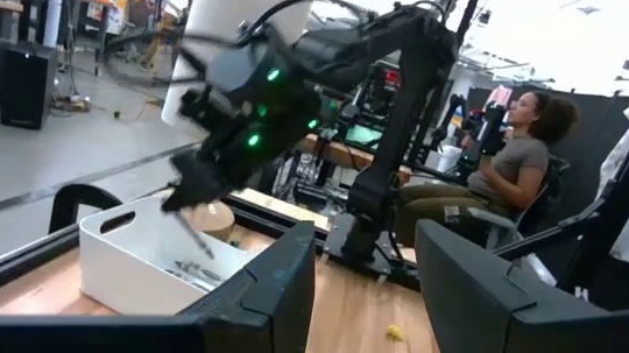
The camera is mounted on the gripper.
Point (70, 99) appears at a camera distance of 3825 mm.
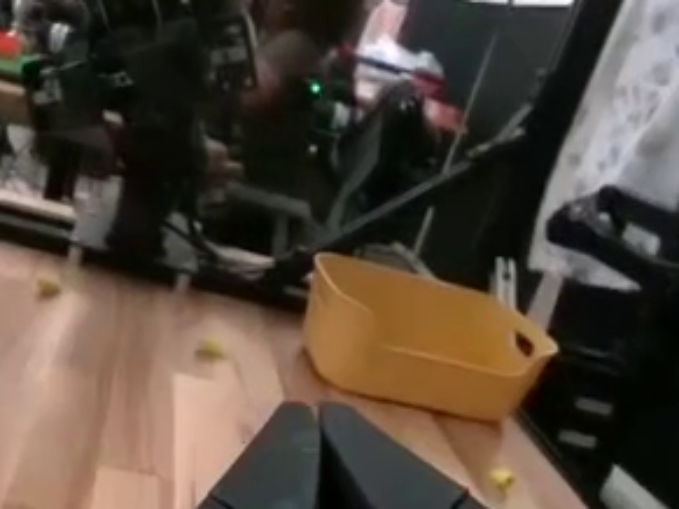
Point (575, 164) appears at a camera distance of 2943 mm.
